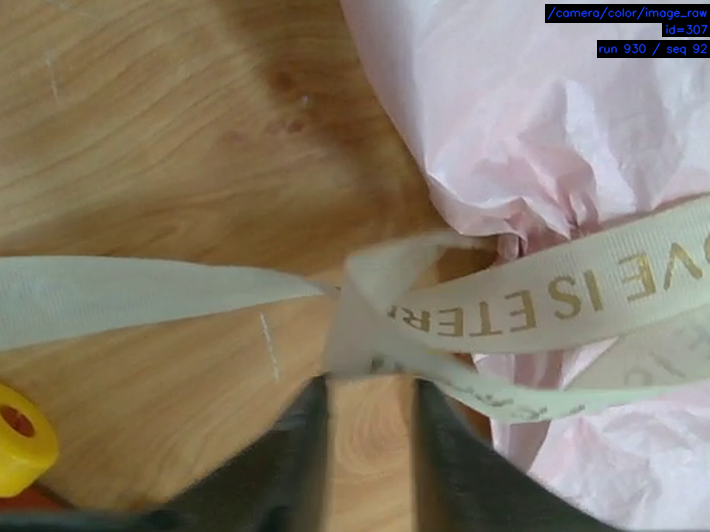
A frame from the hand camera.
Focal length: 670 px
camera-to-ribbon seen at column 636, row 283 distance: 5.9 inches.
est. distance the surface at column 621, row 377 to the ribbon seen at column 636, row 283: 1.0 inches.
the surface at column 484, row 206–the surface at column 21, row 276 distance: 4.4 inches.
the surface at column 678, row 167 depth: 5.6 inches.
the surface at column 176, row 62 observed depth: 6.3 inches.
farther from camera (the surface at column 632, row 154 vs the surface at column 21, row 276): The surface at column 21, row 276.
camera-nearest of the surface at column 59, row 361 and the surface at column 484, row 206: The surface at column 484, row 206.
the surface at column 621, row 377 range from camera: 6.2 inches.
